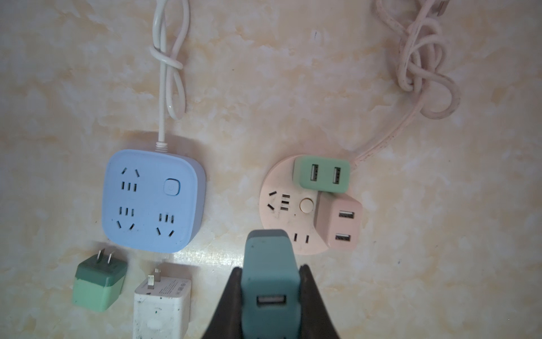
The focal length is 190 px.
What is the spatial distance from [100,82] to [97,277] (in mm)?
205

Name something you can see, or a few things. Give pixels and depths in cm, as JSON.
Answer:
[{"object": "loose green plug", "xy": [99, 283], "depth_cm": 20.6}, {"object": "round pink socket", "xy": [277, 181], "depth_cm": 19.7}, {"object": "blue square socket", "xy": [152, 202], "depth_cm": 19.6}, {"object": "table", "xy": [293, 87], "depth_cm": 21.9}, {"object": "pink adapter", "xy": [340, 225], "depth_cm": 15.4}, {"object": "two-slot outlet", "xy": [301, 238], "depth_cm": 20.1}]

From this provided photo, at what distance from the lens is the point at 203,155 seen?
22.3 centimetres

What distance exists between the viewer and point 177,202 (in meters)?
0.196

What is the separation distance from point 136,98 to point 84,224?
15.6 centimetres

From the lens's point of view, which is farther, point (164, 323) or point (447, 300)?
point (447, 300)

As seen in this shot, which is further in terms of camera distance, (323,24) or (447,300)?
(447,300)

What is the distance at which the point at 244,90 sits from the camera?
0.219 metres

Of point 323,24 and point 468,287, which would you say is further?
point 468,287

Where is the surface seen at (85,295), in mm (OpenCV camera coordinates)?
(-202, 129, 208)

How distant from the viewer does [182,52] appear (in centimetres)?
21.6

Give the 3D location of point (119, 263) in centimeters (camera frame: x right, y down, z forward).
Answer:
(-17.9, 10.4, 22.5)

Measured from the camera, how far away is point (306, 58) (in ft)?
0.711

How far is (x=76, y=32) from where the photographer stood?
0.701ft

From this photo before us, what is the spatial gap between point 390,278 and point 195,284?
0.793 feet

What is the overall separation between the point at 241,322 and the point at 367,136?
0.216 m

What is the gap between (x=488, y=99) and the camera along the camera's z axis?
0.721 ft

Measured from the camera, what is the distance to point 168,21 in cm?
21.3
